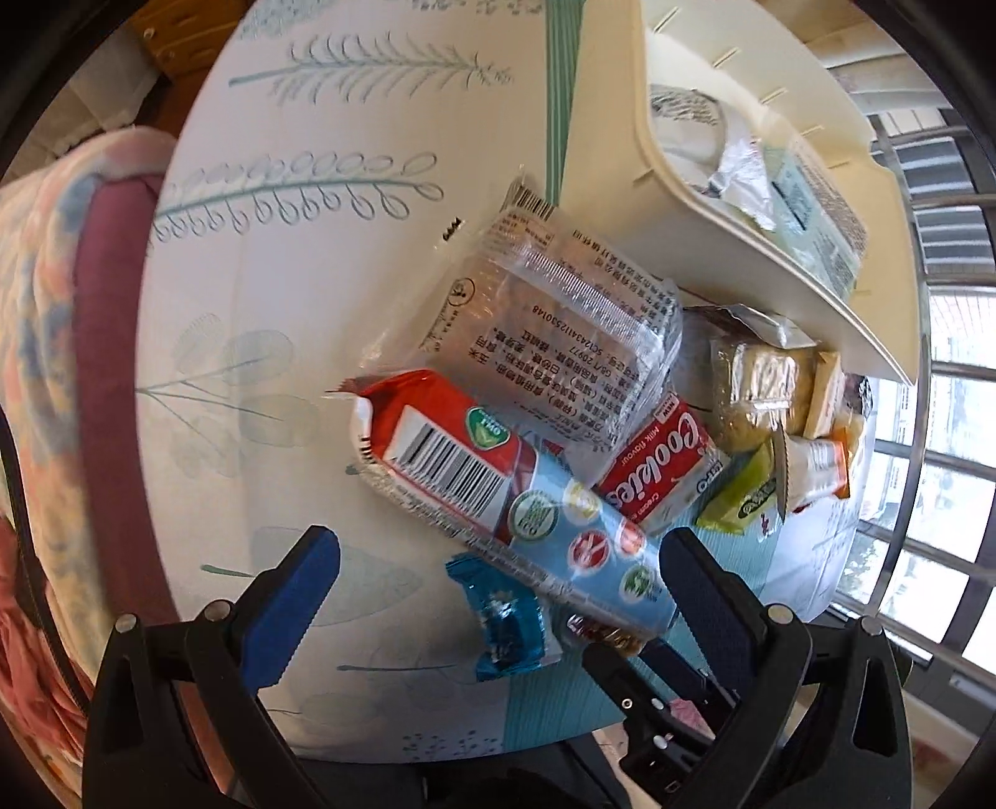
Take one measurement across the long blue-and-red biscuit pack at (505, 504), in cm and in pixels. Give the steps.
Physical size ≈ 3.8 cm
Edge pixels: (473, 550), (543, 451)
Size in the image = sqrt((543 - 473)^2 + (550 - 451)^2) = 121 px
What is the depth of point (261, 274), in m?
0.137
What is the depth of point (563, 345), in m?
0.134
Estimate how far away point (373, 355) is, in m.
0.155
